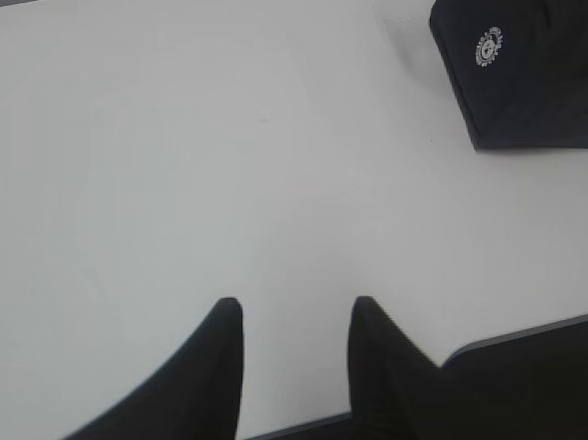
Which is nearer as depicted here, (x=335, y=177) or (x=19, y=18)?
(x=335, y=177)

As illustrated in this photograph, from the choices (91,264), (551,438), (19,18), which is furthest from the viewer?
(19,18)

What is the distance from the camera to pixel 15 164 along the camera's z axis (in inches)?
17.89

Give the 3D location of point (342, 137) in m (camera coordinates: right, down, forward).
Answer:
(0.045, -0.078, 0.463)

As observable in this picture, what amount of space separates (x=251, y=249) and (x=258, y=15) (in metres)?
0.322

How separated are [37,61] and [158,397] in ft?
1.864

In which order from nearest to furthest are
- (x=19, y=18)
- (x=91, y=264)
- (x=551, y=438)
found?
(x=551, y=438) < (x=91, y=264) < (x=19, y=18)

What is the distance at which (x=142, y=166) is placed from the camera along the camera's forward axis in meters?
0.449

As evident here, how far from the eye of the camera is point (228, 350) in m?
0.100

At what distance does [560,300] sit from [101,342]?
332 mm

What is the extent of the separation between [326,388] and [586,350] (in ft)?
0.589

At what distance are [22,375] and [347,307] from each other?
231 mm

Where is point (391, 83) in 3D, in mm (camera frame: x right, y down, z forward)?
(99, -140, 503)

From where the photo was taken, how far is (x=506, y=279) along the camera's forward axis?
0.377 metres

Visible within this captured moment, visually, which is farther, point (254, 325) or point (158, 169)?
point (158, 169)

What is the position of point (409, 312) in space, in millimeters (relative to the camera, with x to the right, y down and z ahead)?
(84, 67, 364)

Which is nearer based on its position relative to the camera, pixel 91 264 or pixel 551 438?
pixel 551 438

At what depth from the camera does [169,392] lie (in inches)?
3.13

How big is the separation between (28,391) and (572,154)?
0.473 metres

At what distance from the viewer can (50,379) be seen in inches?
13.47

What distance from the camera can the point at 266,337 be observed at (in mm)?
355

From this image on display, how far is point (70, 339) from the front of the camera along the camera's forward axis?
0.358 meters

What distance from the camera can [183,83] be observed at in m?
0.512
